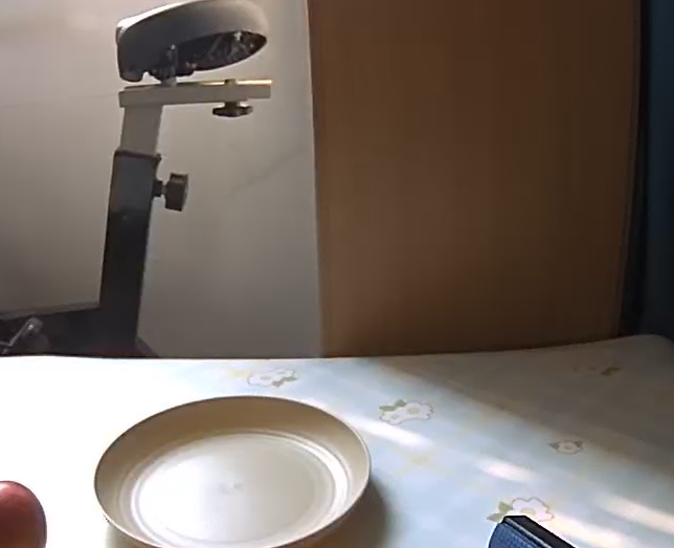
### What's the as-the-crow-flies distance from the wooden panel at (465, 26) to the empty cream plate at (234, 487) (cm)?
44.2 centimetres

### which is nearer, the wooden panel at (465, 26) or the empty cream plate at (234, 487)
The empty cream plate

### Where along the depth axis is the floral table at (585, 447), counting from the camera (cm)?
58.5 centimetres

### For the point at (116, 192) and the point at (26, 516), how much farther from the camera is the first (cm)?
60.0 centimetres

### how far is the floral table at (585, 447) from the point at (515, 337) in real life
(in cm)
21.5 centimetres

### Which one is more distant from the lens: the point at (434, 378) or the point at (278, 430)?
The point at (434, 378)

### If I drew a straight line from the point at (507, 99) to the point at (434, 378), how long would it be (cm)?
26.5 centimetres

### In the actual world, the point at (26, 516) is how far from the point at (278, 430) (cm)?
21.9 centimetres

